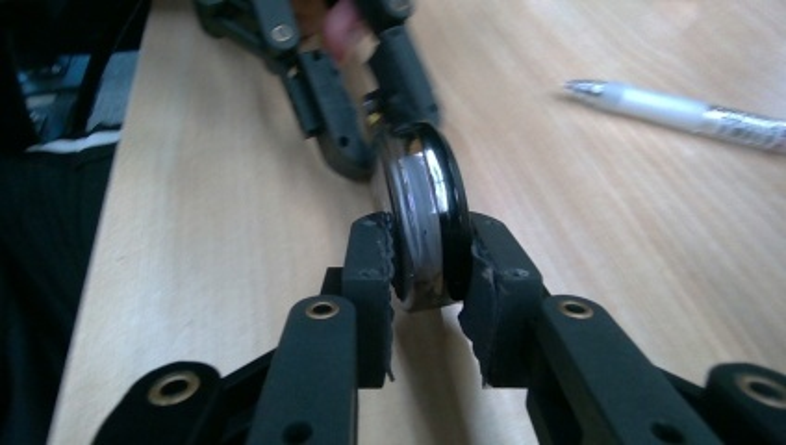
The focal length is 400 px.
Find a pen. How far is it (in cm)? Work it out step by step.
Position in the image: (688, 115)
Endpoints: (673, 126), (680, 97)
Size in pixels = √((680 − 673)² + (126 − 97)²) = 30 px
Physical size ≈ 1.2 cm
Distance from the camera = focal length × physical size ÷ size in pixels = 400 × 1.2 ÷ 30 = 16.0 cm
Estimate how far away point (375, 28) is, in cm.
13.8
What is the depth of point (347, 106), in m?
0.124
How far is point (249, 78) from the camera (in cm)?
19.1
